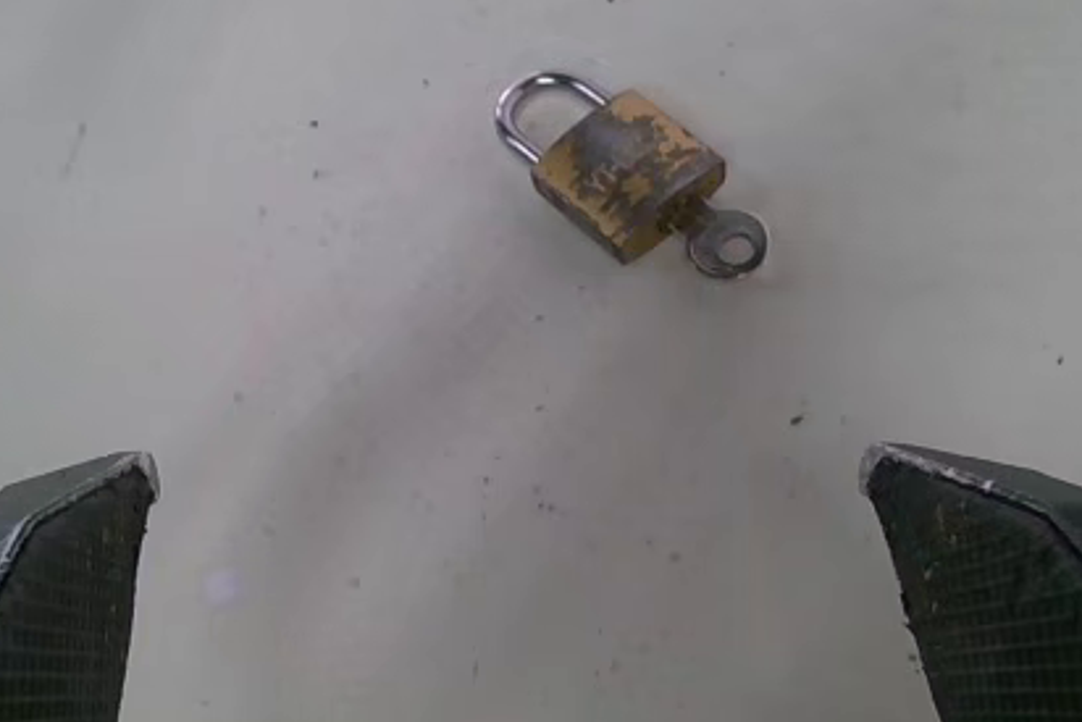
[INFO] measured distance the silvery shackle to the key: 45 mm
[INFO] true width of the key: 11 mm
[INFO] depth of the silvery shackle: 179 mm
